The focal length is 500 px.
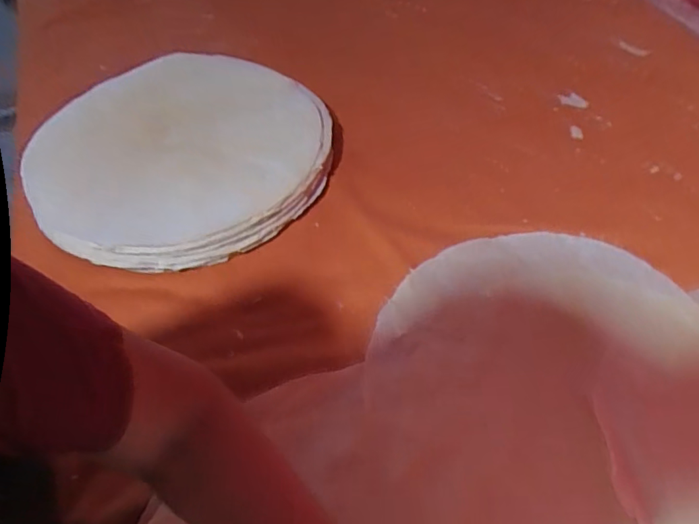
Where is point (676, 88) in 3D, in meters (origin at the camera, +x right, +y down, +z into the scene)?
(0.481, -0.256, 0.738)

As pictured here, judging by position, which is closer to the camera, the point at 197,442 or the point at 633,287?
the point at 197,442

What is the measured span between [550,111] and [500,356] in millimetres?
420

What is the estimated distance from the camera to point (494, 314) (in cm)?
53.1

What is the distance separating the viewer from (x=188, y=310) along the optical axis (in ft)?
1.80

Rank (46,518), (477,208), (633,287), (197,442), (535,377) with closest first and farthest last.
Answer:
(197,442), (46,518), (535,377), (633,287), (477,208)

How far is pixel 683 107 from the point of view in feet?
2.33

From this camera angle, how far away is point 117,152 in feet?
2.27

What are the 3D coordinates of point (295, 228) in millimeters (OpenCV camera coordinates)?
(-67, -41, 620)

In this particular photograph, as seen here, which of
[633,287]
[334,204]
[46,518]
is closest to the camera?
[46,518]

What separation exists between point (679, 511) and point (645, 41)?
2.518 feet

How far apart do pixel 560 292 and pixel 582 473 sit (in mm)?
187

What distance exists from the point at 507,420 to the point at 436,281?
6.52 inches

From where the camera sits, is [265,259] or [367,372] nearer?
[367,372]

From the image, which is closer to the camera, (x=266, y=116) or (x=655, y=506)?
(x=655, y=506)

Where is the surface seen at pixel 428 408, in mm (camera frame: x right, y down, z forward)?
(75, 139, 476)

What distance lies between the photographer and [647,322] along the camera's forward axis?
20.14 inches

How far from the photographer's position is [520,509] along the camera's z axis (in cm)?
41.3

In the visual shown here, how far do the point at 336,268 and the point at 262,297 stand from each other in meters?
0.09

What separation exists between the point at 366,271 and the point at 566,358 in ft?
0.76

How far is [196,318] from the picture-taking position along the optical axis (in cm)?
54.4

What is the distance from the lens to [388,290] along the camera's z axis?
1.850ft

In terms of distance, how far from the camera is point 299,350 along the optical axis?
1.662ft
